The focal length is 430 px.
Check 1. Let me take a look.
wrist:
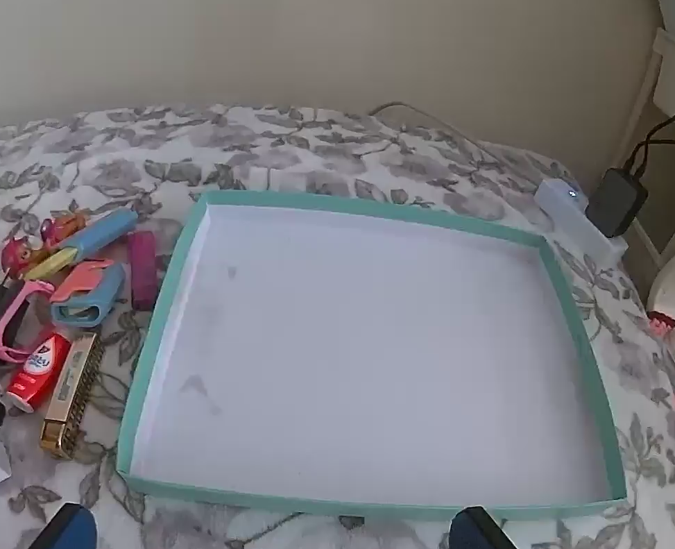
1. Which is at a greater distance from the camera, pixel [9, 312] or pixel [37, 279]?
Pixel [37, 279] lies farther out.
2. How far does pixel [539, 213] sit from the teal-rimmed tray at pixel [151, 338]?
Around 0.413 meters.
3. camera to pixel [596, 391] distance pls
Pixel [596, 391] sits about 0.253 meters away.
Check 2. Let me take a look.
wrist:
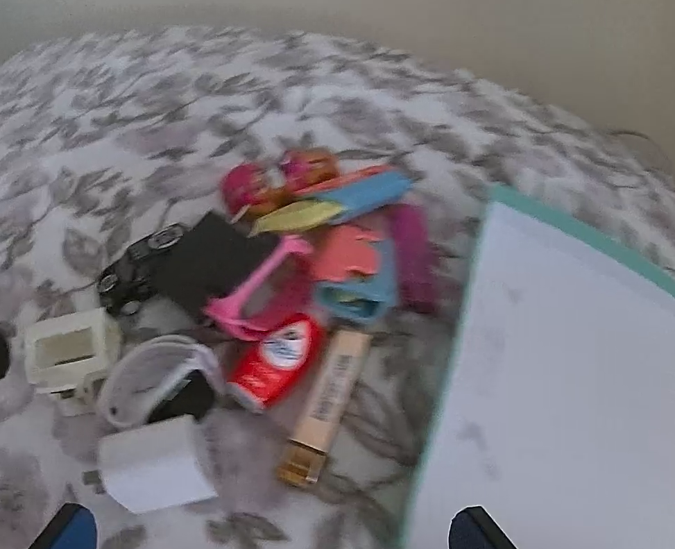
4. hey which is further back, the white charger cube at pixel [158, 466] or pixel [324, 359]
Farther: pixel [324, 359]
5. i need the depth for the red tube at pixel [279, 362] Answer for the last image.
Close to 0.196 meters.
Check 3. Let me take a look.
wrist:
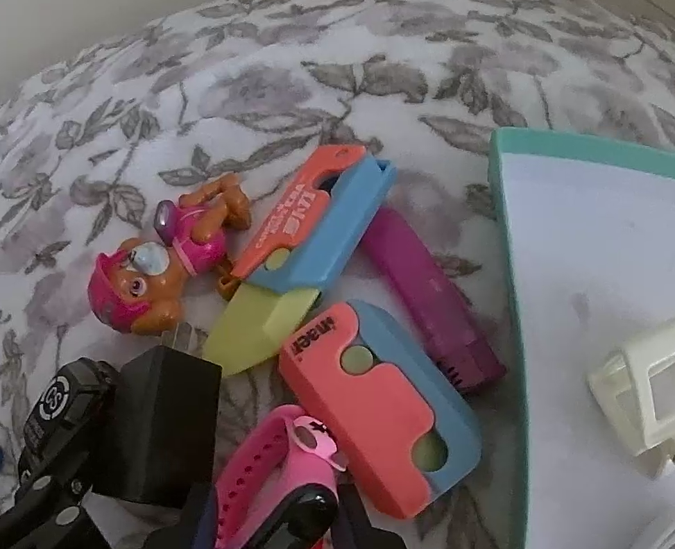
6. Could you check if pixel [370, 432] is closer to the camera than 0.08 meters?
no
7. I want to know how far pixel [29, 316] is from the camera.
Depth: 0.195 meters.
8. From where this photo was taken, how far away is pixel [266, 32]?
The camera is 0.291 meters from pixel [266, 32].
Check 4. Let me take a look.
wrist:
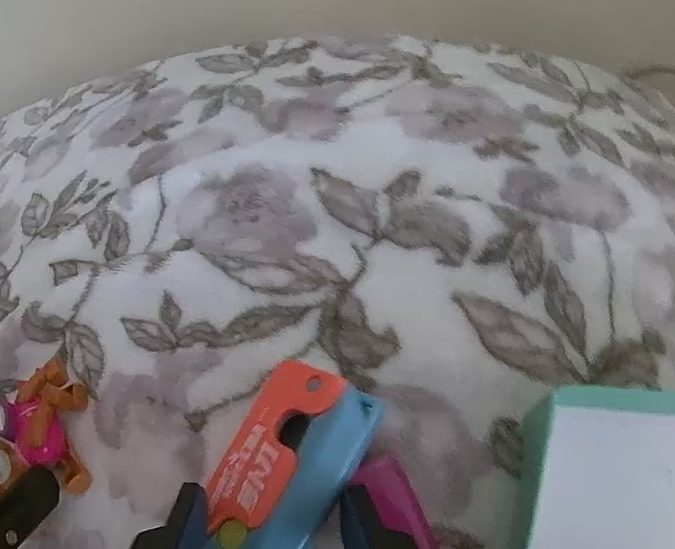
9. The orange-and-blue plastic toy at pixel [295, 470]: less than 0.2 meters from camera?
yes
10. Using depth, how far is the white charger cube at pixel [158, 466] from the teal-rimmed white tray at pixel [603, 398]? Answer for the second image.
About 0.243 meters, straight-line.
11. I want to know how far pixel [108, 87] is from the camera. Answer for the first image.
0.531 meters, roughly.
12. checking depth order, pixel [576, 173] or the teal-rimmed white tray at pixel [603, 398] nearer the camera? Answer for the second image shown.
I'd say the teal-rimmed white tray at pixel [603, 398].
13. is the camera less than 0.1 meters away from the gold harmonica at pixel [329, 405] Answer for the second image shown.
no
